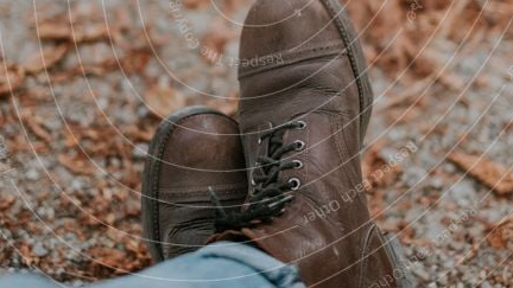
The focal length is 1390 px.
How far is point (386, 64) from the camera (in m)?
1.094
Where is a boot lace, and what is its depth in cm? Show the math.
Pixel: (265, 181)
Opposite edges: (219, 231), (304, 121)
Apparent size = sqrt((304 - 219)**2 + (231 - 121)**2) = 139 px
Real size ~ 10.4 cm
Distance = focal length * real size / apparent size = 1390 * 10.4 / 139 = 104.0 cm
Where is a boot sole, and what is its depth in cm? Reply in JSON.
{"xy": [348, 44], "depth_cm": 108.0}
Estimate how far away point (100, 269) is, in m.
1.030
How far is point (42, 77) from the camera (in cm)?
108.0
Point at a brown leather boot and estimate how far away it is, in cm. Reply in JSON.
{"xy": [309, 147], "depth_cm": 105.1}
